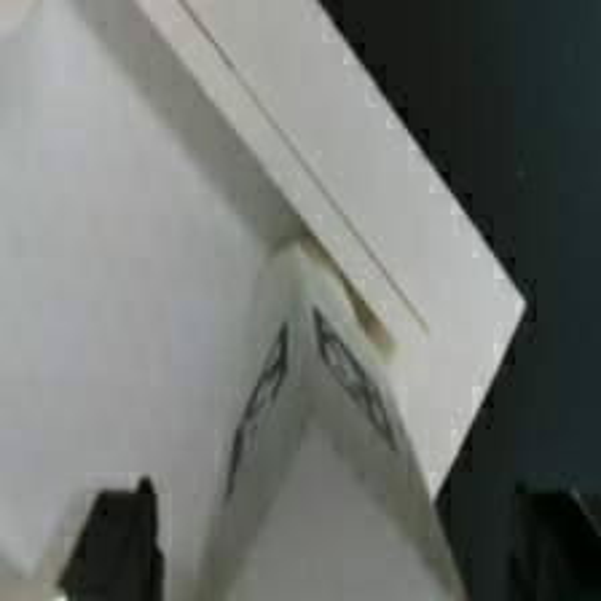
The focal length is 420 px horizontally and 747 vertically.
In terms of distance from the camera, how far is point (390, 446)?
7.8 centimetres

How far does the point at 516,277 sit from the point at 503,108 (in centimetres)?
3.4

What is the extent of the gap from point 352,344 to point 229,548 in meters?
0.05

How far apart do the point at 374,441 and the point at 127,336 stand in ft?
0.33

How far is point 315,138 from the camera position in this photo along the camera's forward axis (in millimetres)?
112

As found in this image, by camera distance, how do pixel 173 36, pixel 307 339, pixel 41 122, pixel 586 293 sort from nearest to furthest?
pixel 307 339 → pixel 173 36 → pixel 41 122 → pixel 586 293

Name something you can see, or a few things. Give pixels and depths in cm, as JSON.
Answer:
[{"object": "leg", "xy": [317, 403], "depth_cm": 6.1}]

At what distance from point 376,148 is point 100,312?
9.5cm

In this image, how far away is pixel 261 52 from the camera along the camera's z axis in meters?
0.11

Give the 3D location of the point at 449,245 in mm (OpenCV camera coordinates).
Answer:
(40, -8, 118)

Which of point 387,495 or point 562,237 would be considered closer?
point 387,495

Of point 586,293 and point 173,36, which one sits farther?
point 586,293

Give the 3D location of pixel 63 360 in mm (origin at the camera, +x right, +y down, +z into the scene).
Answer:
(-81, 12, 143)

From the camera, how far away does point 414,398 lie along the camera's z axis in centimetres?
12.3

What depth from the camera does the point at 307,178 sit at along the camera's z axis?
0.11 meters

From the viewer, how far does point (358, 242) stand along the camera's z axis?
116 mm

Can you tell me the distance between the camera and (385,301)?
11.9cm

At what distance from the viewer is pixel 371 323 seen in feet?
0.41
